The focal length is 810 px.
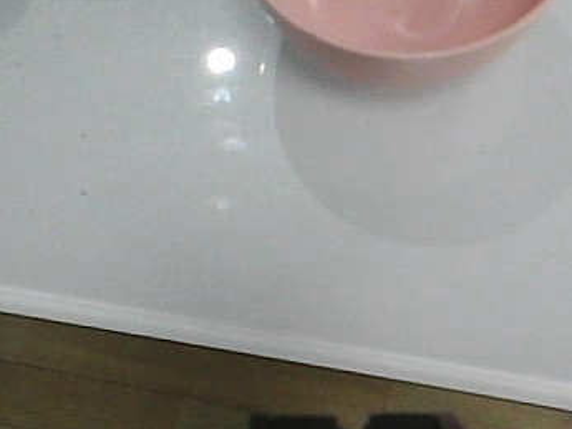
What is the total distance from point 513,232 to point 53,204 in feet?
0.615

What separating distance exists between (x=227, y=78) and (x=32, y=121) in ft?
0.278

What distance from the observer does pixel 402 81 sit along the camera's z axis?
311mm

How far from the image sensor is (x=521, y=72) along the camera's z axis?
35.4 centimetres

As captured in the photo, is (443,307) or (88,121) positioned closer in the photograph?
(443,307)

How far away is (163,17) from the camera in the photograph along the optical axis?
14.90 inches

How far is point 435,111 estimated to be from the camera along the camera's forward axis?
350mm

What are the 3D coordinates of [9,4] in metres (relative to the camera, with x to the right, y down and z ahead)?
(-0.124, -0.094, 0.385)

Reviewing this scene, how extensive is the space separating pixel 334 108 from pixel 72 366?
2.761ft

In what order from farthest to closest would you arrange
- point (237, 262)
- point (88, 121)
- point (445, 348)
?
point (88, 121), point (237, 262), point (445, 348)

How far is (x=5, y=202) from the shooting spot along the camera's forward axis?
1.129 ft

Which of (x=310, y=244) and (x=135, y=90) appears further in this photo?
(x=135, y=90)

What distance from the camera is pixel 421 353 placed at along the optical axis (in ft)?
1.007

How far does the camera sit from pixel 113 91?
364mm

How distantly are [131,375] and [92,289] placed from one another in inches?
31.19

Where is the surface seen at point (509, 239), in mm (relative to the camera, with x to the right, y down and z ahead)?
(90, 10, 323)

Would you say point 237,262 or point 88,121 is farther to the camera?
point 88,121

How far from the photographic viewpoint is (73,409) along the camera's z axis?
3.525 feet

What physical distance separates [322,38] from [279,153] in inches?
2.58

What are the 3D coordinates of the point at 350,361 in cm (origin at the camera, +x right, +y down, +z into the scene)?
(2.5, 5.6, 30.9)

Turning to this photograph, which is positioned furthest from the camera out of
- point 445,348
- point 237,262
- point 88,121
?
point 88,121

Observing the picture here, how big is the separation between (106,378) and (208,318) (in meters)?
0.816

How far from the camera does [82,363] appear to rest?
3.607ft
